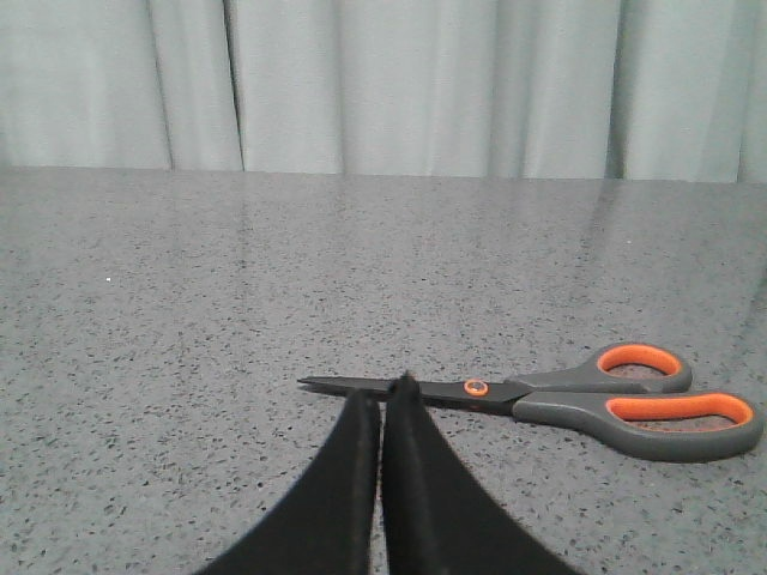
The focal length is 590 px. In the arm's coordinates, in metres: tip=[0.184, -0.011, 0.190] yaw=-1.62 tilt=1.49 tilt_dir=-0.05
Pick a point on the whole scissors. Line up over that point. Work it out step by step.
Whole scissors: pixel (563, 397)
Spot straight below the gripper: below the image
Error right in the image ≈ 0.084 m
Error up in the image ≈ 0.120 m
Image right, in the arm's axes = (cos(yaw), sin(yaw)) = (cos(-1.62), sin(-1.62)) = (-0.049, -0.999)
Image up, in the arm's axes = (-sin(yaw), cos(yaw)) = (0.999, -0.049)
Move = error right × image right + error up × image up = 0.084 × (-0.049, -0.999) + 0.120 × (0.999, -0.049) = (0.116, -0.090) m
Target = tip + move = (0.184, -0.011) + (0.116, -0.090) = (0.300, -0.101) m
Distance to move = √(0.116² + (-0.090)²) = 0.147 m
Already lined up (within 0.02 m)? 0.147 ≥ 0.02, so no
